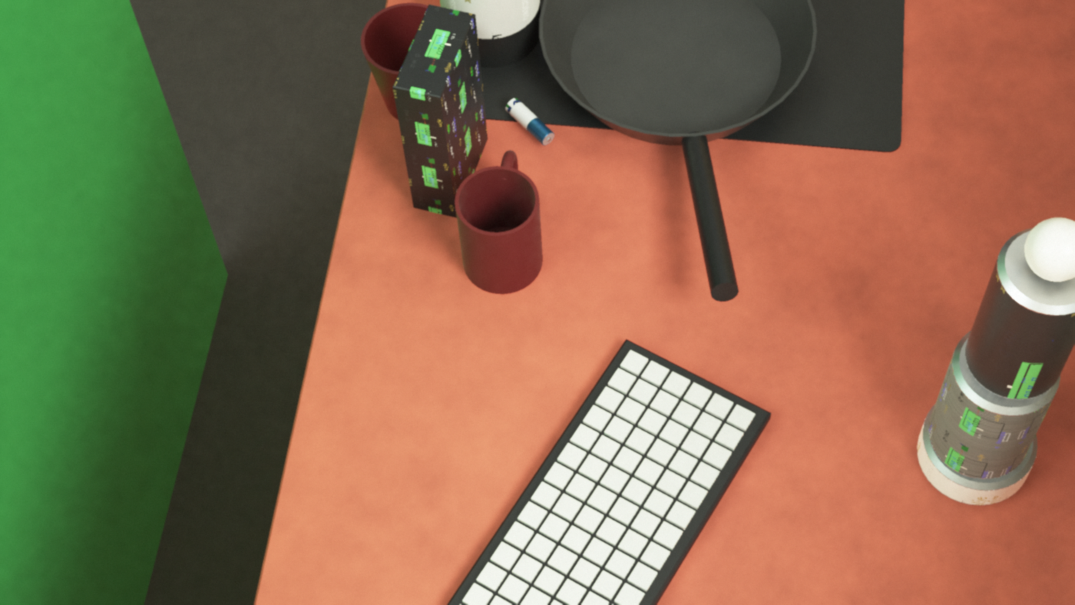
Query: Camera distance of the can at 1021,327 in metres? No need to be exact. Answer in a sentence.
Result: The camera is 1.1 metres from the can at 1021,327.
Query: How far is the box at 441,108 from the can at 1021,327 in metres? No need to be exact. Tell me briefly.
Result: Somewhere around 0.5 metres.
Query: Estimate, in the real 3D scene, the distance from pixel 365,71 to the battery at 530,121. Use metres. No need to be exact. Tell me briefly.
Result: Around 1.1 metres.
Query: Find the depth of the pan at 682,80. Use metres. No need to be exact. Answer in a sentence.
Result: The pan at 682,80 sits about 1.5 metres away.
